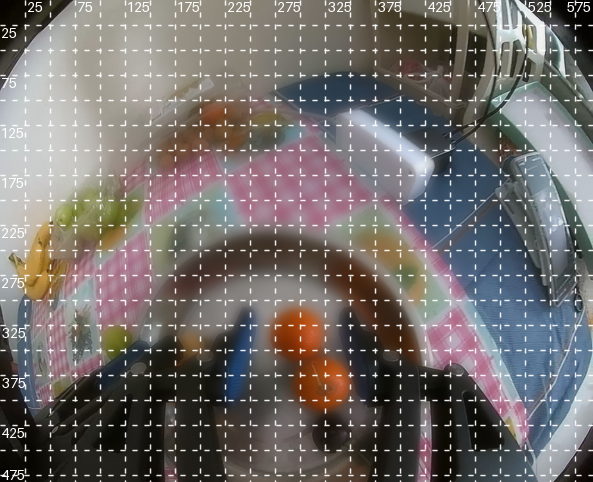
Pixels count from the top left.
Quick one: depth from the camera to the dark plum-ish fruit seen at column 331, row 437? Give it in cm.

11.4 cm

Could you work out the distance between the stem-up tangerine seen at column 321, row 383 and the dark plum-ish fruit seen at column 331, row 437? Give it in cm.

4.5 cm

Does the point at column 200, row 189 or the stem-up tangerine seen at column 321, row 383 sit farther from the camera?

the point at column 200, row 189

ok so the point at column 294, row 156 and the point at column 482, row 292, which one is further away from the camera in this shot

the point at column 294, row 156

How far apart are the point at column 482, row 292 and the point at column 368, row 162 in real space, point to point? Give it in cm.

16.9 cm

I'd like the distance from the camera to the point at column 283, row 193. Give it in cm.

22.8 cm

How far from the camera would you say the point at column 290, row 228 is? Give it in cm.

17.0 cm

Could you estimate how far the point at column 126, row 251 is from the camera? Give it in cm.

24.1 cm

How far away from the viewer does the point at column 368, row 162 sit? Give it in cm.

21.2 cm

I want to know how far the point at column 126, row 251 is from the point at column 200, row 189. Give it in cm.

13.1 cm

